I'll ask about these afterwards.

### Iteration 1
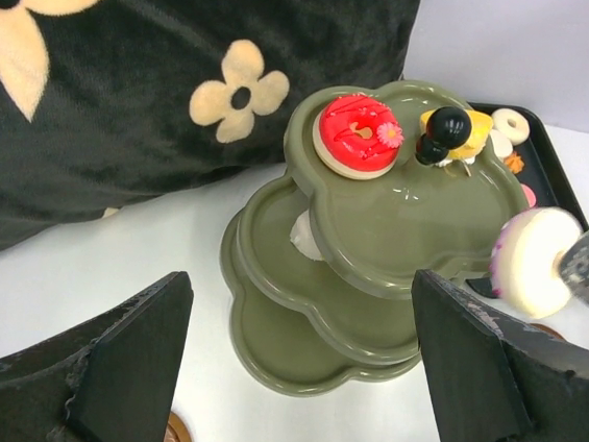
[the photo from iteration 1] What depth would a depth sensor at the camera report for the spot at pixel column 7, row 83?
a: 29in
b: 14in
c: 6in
b

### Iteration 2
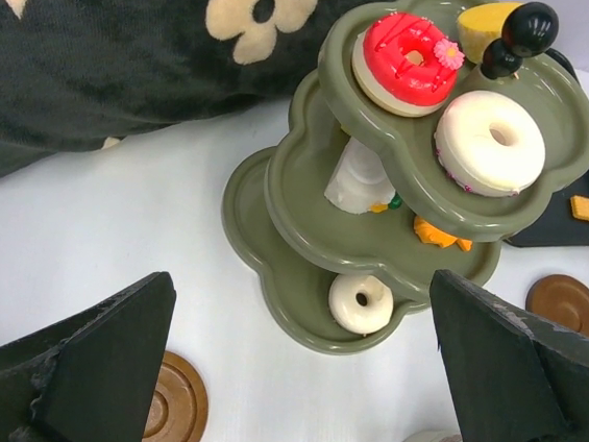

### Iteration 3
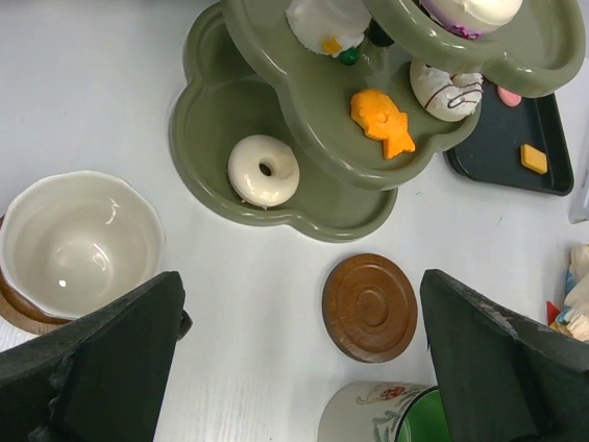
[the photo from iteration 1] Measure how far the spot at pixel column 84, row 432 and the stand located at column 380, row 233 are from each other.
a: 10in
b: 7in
a
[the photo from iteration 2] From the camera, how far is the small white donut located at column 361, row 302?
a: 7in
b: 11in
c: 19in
c

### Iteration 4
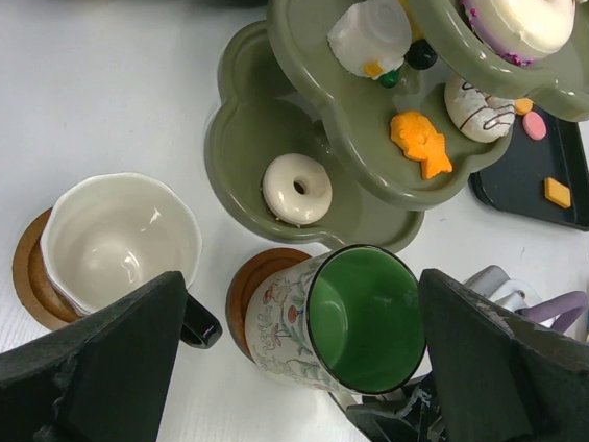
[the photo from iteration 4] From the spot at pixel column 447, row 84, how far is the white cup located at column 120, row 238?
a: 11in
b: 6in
a
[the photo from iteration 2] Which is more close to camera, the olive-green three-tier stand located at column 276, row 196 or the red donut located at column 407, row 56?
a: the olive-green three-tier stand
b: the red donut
b
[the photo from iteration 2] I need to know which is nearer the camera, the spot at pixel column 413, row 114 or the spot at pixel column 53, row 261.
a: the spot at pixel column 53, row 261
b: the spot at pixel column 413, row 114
b
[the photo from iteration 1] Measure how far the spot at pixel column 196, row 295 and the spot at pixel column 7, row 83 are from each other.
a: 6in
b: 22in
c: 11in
c
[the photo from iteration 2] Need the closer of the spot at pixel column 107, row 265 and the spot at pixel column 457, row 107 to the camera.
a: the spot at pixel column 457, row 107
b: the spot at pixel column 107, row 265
a
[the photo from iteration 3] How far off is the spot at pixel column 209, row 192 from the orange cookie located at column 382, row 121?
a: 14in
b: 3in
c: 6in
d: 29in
c
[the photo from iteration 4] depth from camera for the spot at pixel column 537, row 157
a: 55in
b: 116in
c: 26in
c
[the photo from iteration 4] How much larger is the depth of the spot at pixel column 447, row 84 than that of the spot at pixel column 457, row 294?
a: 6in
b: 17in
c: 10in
c
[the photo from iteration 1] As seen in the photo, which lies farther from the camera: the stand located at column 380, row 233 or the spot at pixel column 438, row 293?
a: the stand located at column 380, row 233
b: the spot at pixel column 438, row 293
a
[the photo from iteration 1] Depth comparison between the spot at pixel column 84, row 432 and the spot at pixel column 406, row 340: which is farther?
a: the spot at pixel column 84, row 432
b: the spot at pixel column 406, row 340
b
